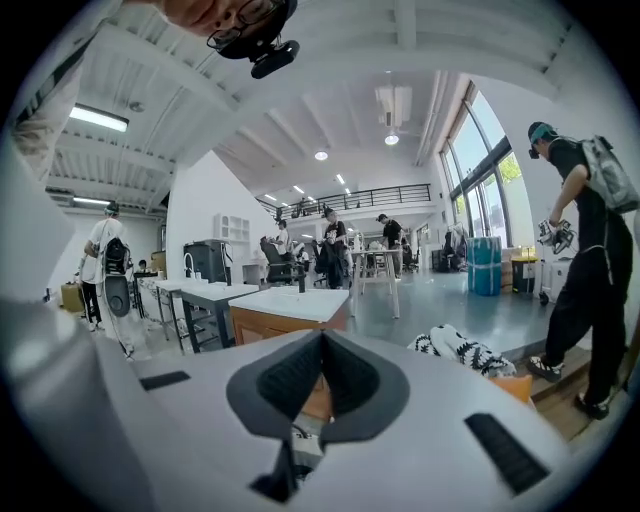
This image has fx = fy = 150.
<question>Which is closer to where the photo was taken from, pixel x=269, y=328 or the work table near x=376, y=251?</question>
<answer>Pixel x=269, y=328.</answer>
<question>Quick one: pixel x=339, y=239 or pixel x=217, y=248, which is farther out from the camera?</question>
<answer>Pixel x=339, y=239.</answer>
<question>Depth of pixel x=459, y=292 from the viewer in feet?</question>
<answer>6.8 feet.</answer>
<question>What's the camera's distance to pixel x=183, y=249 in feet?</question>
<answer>6.6 feet.</answer>
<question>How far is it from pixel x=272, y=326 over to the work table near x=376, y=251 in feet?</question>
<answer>4.1 feet.</answer>
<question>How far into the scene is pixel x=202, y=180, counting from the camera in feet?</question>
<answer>9.3 feet.</answer>
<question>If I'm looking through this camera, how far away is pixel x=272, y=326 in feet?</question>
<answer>2.2 feet.</answer>
